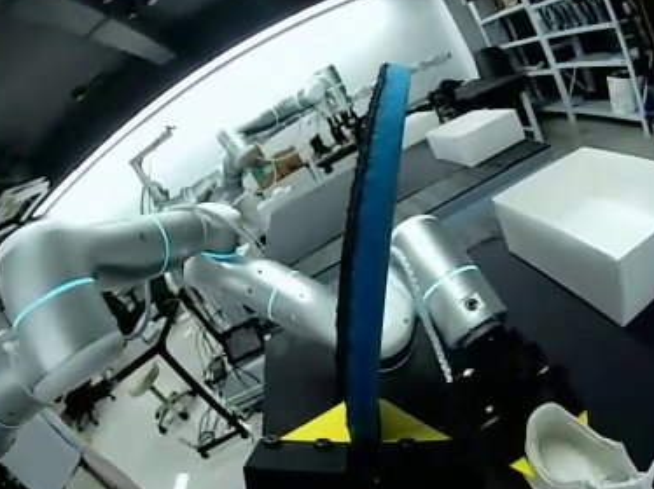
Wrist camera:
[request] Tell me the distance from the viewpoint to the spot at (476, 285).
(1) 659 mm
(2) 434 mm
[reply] (2)
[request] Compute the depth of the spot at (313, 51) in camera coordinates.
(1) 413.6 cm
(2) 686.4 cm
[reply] (1)
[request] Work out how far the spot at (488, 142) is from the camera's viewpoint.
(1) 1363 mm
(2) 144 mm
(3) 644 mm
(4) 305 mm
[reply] (1)
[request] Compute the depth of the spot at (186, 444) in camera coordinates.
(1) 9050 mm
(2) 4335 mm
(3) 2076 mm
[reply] (3)
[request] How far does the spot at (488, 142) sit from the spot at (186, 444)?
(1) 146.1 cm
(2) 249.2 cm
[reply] (2)
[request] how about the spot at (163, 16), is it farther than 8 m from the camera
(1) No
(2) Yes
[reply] (1)
